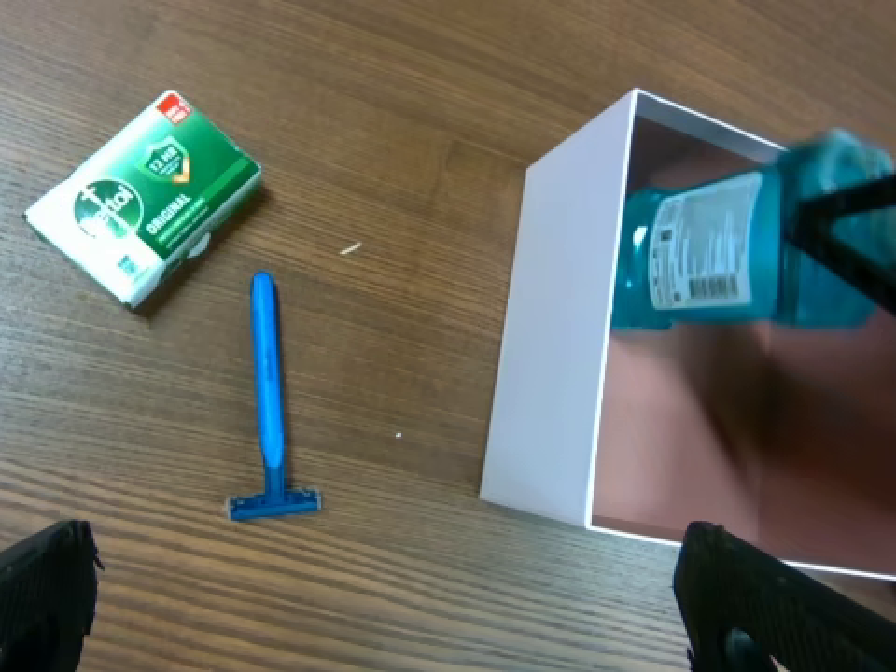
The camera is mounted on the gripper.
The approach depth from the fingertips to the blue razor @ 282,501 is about 145 mm.
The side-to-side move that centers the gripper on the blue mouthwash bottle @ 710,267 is 141 mm right.
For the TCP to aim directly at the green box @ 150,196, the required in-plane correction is 102 mm left and 12 mm up.
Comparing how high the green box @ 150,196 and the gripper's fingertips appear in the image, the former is higher.
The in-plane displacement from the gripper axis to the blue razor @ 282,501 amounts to 48 mm left and 117 mm down.
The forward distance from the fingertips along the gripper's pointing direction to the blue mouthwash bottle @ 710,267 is 181 mm.
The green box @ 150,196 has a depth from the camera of 260 mm.
